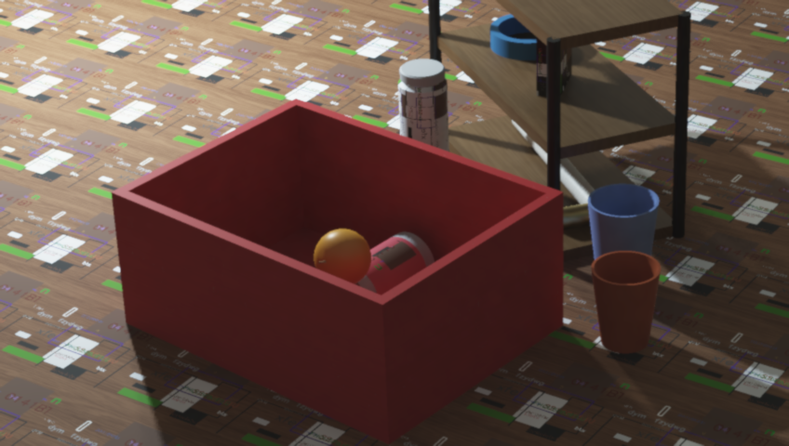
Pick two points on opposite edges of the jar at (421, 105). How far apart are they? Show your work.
Real size ≈ 5.9 cm
Edge pixels: (400, 106), (447, 105)
Apparent size = sqrt((447 - 400)^2 + (106 - 105)^2) = 47 px
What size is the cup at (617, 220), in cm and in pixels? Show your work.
Real size ≈ 7.4 cm
Edge pixels: (590, 222), (656, 218)
Apparent size = sqrt((656 - 590)^2 + (222 - 218)^2) = 66 px
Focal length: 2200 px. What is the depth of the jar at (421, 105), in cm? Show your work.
Depth = focal length * real size / apparent size = 2200 * 5.9 / 47 = 276.2 cm
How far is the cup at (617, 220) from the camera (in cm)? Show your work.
Depth = focal length * real size / apparent size = 2200 * 7.4 / 66 = 246.7 cm
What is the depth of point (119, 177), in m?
2.847
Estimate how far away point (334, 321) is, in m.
2.271
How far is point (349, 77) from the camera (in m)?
3.087
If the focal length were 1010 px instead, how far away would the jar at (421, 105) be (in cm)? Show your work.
Depth = focal length * real size / apparent size = 1010 * 5.9 / 47 = 126.8 cm
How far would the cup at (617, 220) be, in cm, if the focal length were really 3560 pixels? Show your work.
Depth = focal length * real size / apparent size = 3560 * 7.4 / 66 = 399.2 cm
